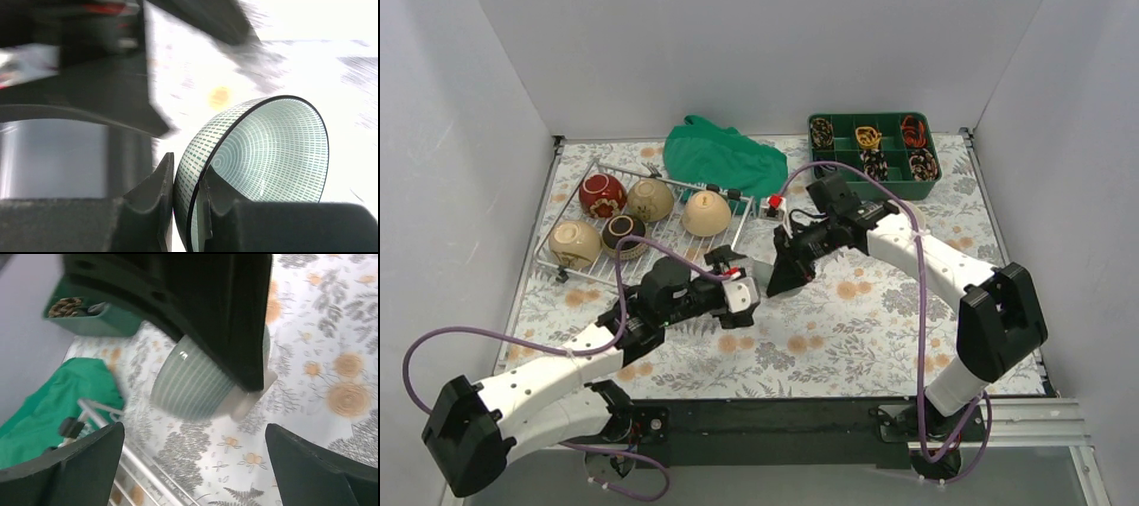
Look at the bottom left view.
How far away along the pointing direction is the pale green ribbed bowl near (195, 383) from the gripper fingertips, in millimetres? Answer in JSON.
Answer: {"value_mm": 19}
